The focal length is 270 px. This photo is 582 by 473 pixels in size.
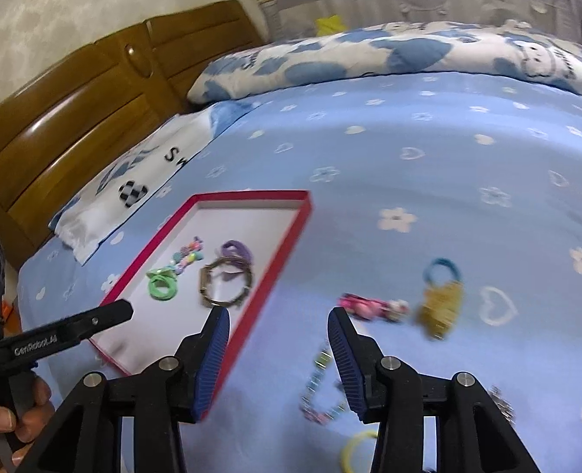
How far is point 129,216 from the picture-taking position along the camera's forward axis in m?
0.533

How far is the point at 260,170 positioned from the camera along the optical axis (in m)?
0.472

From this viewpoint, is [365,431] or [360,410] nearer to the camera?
[360,410]

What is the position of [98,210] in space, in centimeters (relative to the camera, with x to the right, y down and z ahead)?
(-44.7, -6.4, 50.5)

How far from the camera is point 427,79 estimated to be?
59.8 cm

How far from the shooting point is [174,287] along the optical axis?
301 mm

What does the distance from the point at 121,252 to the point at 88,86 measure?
0.768 m

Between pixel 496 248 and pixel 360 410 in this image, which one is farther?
pixel 496 248

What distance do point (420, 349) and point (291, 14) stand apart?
178.1cm

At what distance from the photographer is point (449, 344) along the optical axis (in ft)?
0.561

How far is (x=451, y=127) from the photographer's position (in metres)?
0.391

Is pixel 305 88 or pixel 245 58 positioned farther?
pixel 245 58

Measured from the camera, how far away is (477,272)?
0.672 ft

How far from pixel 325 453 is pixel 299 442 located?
2.1 centimetres

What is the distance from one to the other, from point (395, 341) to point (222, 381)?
0.482 ft

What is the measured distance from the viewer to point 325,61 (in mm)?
772

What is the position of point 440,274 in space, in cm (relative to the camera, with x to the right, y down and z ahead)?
(13.9, 3.4, 21.8)
